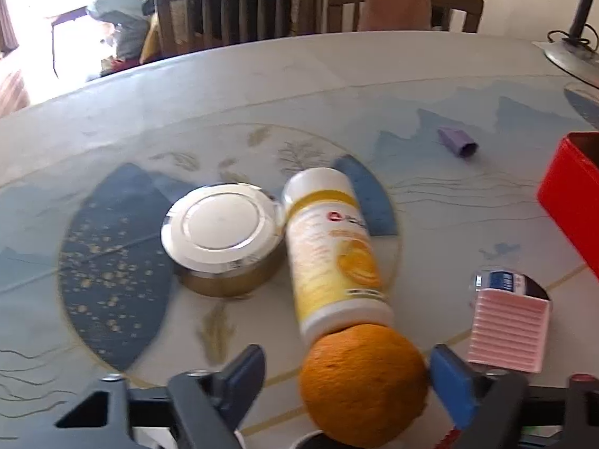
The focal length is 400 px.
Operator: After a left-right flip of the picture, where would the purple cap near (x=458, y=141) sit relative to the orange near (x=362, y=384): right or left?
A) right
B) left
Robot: B
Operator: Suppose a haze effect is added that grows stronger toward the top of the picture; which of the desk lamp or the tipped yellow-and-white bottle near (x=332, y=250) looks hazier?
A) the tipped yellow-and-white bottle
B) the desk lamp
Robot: B
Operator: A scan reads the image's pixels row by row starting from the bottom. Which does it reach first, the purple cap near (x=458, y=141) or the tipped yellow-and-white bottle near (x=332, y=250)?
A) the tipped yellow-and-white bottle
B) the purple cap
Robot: A
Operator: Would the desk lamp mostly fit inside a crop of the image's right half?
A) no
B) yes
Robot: B
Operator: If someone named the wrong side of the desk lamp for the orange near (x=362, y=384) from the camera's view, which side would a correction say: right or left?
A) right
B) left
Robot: B
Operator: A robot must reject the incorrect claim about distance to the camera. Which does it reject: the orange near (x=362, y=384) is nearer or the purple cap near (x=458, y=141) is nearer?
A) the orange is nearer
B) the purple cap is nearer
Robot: B
